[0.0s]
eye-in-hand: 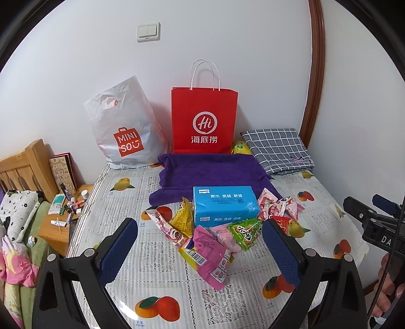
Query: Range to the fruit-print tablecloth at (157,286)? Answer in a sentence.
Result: The camera sees the fruit-print tablecloth at (157,286) at a depth of 236 millimeters.
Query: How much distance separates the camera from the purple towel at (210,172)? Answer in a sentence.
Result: Relative to the camera, the purple towel at (210,172) sits at a depth of 544 millimeters.
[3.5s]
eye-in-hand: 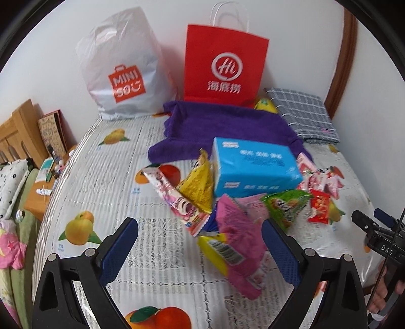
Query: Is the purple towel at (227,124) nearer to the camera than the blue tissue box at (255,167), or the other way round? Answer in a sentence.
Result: Of the purple towel at (227,124) and the blue tissue box at (255,167), the one nearer the lens is the blue tissue box.
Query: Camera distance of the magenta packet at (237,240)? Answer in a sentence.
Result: The magenta packet at (237,240) has a depth from the camera of 134 millimeters.
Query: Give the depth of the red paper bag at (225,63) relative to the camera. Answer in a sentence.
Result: Looking through the camera, the red paper bag at (225,63) is about 333 millimeters away.
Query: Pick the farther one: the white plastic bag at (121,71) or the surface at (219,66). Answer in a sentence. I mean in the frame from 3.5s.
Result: Ranking the white plastic bag at (121,71) and the surface at (219,66) by depth, the farther comes out as the surface at (219,66).
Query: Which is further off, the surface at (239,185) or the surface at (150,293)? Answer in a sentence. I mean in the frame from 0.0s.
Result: Between the surface at (239,185) and the surface at (150,293), the greater distance from the camera belongs to the surface at (239,185).
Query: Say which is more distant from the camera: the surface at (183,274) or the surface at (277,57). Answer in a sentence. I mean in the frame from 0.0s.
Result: Of the surface at (183,274) and the surface at (277,57), the one with the larger depth is the surface at (277,57).
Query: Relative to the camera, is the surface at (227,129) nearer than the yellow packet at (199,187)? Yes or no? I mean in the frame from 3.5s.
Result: no
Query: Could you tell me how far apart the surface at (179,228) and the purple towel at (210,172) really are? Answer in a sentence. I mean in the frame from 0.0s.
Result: The purple towel at (210,172) lies at a distance from the surface at (179,228) of about 256 millimeters.
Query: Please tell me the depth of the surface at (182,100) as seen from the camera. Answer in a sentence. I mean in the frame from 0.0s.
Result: In camera coordinates, the surface at (182,100) has a depth of 462 millimeters.
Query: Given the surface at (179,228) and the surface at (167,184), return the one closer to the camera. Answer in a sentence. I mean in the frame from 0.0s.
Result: Of the surface at (179,228) and the surface at (167,184), the shallower in depth is the surface at (179,228).
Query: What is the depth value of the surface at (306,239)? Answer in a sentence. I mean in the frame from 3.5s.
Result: Looking through the camera, the surface at (306,239) is about 203 millimeters away.
